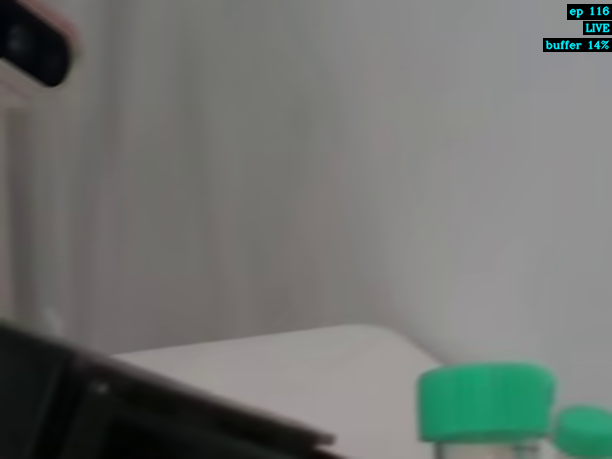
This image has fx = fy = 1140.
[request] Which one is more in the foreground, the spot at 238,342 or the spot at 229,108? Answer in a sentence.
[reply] I'd say the spot at 238,342.
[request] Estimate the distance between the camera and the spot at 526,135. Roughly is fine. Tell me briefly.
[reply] Estimated at 63 centimeters.
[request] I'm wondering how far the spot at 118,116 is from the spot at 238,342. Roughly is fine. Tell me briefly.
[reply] About 53 centimeters.
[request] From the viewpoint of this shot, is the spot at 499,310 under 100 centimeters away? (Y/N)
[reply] Y
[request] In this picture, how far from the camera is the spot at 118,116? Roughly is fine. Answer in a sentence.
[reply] It's roughly 118 centimeters from the lens.
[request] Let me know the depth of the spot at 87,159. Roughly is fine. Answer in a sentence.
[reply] I'd say 127 centimeters.
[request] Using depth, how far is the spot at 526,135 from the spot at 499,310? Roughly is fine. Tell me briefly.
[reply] About 10 centimeters apart.
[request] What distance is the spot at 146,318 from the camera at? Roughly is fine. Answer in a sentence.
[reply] I'd say 116 centimeters.
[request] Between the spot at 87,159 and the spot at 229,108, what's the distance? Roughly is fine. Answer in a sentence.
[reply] The distance is about 38 centimeters.
